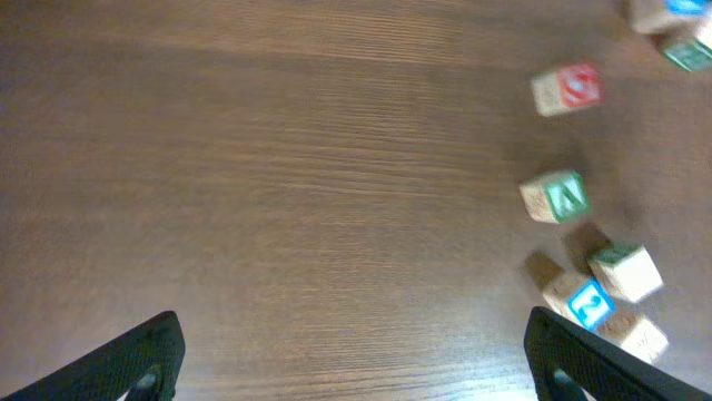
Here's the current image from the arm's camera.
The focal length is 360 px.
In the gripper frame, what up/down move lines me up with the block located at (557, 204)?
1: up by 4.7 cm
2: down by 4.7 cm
2
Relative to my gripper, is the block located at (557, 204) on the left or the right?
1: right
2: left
1
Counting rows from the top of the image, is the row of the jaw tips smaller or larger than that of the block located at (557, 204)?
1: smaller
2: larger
2
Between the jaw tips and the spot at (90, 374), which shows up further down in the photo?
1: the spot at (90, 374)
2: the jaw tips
1
